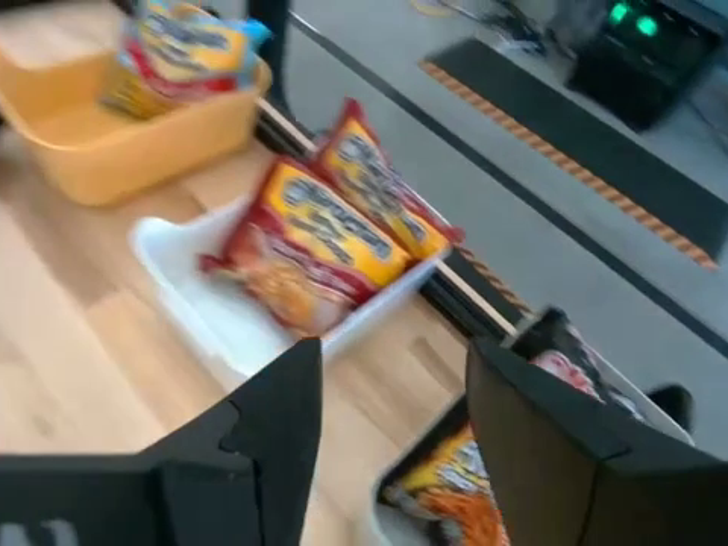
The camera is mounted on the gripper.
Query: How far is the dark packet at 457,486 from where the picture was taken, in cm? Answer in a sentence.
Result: It's 28.5 cm away.
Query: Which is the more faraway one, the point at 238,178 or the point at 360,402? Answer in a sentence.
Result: The point at 238,178 is deeper.
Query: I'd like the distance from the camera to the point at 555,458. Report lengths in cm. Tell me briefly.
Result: Approximately 6.9 cm.
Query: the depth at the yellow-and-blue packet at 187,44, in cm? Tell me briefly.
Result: 42.1 cm, roughly.
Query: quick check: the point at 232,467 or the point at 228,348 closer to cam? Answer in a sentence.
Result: The point at 232,467 is nearer the lens.
